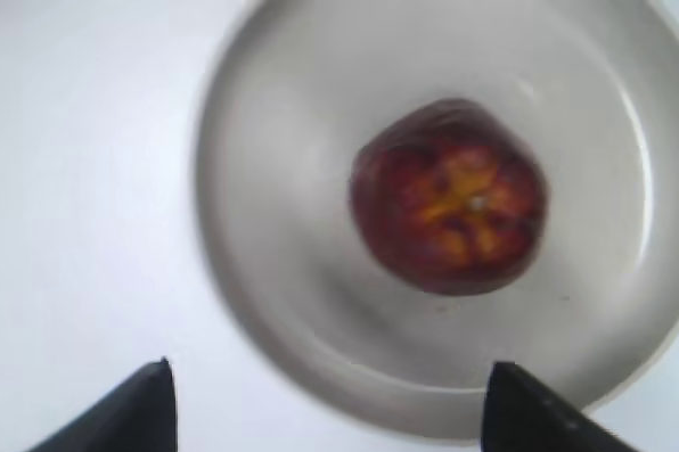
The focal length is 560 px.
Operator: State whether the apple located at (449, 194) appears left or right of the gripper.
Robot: right
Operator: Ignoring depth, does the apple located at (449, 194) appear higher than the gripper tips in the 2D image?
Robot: yes
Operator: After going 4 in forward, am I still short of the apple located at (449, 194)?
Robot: yes
